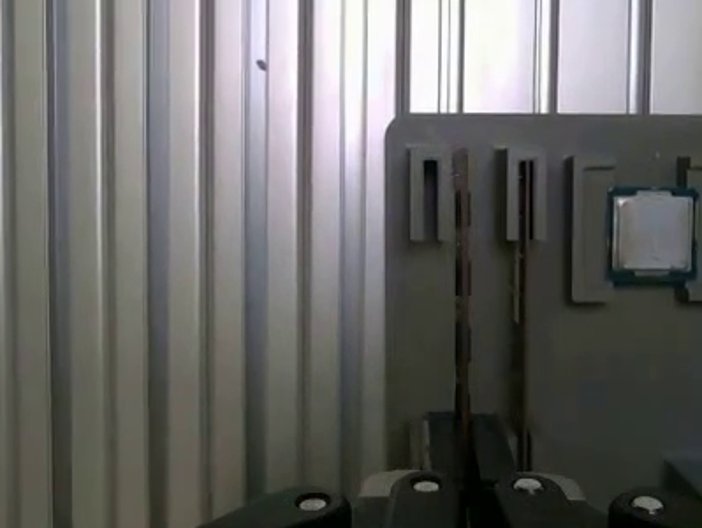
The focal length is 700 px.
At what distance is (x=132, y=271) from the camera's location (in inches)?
11.48

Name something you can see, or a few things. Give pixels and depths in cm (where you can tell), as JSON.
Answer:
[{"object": "small square chip", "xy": [653, 234], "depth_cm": 26.1}, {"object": "ram", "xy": [463, 298]}]

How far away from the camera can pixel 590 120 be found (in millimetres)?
269

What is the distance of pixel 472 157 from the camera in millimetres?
272

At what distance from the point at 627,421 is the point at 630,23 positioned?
165mm

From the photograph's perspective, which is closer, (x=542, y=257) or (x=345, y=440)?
(x=542, y=257)

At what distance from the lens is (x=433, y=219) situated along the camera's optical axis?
27.3cm

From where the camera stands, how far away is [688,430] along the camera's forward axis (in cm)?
28.2

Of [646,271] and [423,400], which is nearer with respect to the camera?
[646,271]

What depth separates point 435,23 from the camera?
27.6 centimetres

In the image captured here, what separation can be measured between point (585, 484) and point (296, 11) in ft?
0.74

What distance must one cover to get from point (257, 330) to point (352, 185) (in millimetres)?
71

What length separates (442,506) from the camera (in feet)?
0.35

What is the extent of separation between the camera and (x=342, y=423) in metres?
0.29

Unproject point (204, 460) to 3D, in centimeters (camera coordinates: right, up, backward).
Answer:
(-6.0, -8.1, -29.9)

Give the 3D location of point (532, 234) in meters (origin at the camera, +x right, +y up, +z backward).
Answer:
(0.068, 0.011, -0.257)

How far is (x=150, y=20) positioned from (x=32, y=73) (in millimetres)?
52
